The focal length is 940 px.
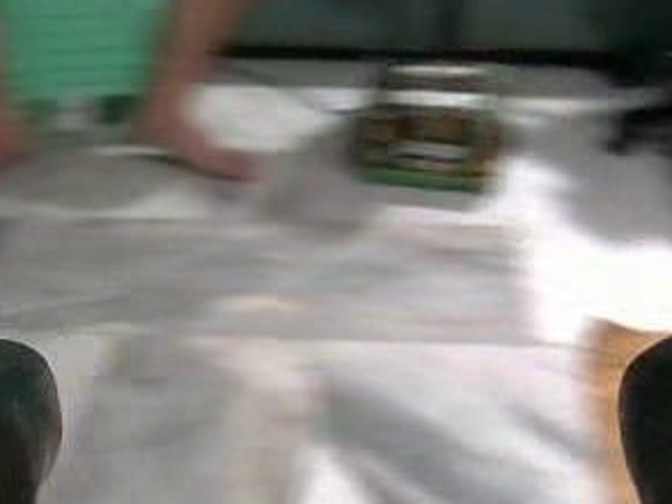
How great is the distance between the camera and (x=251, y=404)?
43.93 inches

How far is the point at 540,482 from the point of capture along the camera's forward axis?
1.033m

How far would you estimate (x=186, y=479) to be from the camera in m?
1.013

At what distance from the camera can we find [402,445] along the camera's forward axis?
107.0 centimetres

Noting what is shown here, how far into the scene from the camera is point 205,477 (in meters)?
1.018

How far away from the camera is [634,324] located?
49.98 inches
